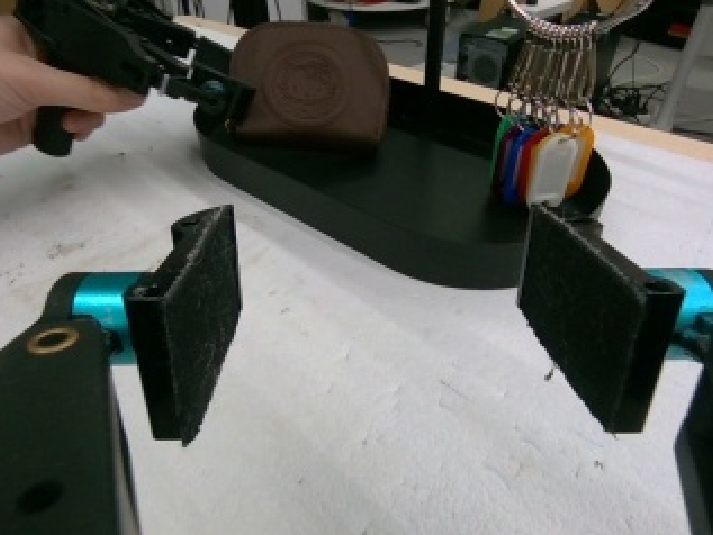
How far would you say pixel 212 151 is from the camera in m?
0.33

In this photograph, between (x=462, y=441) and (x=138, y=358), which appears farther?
(x=462, y=441)

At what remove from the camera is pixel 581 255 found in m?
0.09

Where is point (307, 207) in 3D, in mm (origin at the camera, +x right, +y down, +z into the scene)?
(-29, -35, 285)

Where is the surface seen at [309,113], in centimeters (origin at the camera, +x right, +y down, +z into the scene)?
(-3.3, -10.5, 33.3)

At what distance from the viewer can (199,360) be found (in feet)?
0.28

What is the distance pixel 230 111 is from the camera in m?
0.31

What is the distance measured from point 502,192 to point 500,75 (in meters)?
1.36

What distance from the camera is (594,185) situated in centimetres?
28.3

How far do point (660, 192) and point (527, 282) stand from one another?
25.1 cm

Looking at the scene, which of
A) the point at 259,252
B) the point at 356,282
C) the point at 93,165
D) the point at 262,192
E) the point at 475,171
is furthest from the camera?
the point at 93,165

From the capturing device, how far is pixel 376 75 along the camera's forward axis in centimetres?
33.9

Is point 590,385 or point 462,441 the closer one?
point 590,385

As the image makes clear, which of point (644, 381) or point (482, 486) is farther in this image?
point (482, 486)

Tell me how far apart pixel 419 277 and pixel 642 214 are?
14.8 centimetres

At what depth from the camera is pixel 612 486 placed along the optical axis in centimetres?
17.5

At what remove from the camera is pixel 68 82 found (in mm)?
262

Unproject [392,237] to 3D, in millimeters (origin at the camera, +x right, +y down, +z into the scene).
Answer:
(18, -15, 249)

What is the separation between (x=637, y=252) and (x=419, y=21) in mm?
2925

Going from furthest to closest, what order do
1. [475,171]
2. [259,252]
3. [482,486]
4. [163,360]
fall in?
[475,171] > [259,252] > [482,486] > [163,360]

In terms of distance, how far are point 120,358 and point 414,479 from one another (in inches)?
5.11

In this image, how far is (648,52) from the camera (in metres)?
2.31
